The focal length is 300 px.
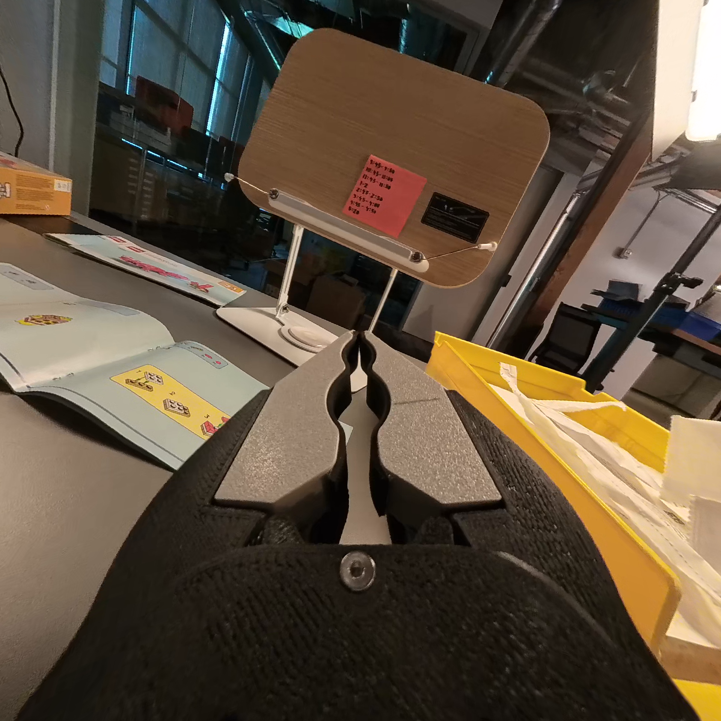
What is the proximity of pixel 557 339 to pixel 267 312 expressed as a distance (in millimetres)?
3027

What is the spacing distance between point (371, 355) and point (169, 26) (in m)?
5.302

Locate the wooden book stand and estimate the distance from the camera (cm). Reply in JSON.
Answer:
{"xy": [390, 156], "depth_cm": 36.8}

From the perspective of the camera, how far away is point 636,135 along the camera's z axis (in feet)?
7.150

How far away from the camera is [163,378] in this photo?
0.754 feet

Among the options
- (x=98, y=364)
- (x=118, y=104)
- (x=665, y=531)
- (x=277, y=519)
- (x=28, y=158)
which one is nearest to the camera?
(x=277, y=519)

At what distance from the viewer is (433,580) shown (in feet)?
0.160

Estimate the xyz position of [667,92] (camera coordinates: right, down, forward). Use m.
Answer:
(0.475, -0.414, 0.468)

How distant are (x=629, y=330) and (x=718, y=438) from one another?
1.498ft

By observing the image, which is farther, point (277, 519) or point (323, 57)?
point (323, 57)

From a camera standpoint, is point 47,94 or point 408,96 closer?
point 408,96

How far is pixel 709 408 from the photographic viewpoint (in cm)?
422.5

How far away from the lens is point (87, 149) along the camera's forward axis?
2678mm

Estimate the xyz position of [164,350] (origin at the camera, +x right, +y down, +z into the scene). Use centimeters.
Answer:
(-17.3, -0.9, 26.6)

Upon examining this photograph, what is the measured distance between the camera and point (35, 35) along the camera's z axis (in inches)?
84.09

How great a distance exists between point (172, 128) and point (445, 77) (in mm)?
4093

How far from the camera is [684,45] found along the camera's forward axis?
43.6 centimetres

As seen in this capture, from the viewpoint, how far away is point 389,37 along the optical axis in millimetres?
3255
